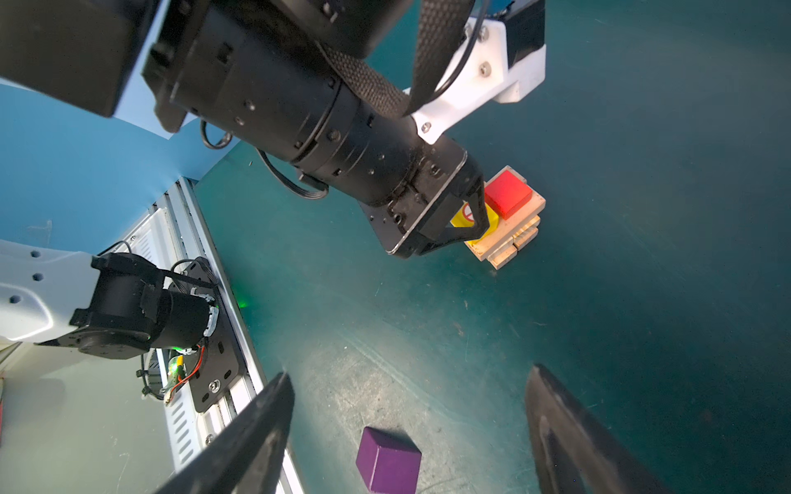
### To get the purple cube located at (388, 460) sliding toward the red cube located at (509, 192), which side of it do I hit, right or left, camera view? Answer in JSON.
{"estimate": "left"}

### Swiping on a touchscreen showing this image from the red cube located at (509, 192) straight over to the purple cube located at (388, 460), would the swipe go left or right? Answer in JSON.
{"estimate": "left"}

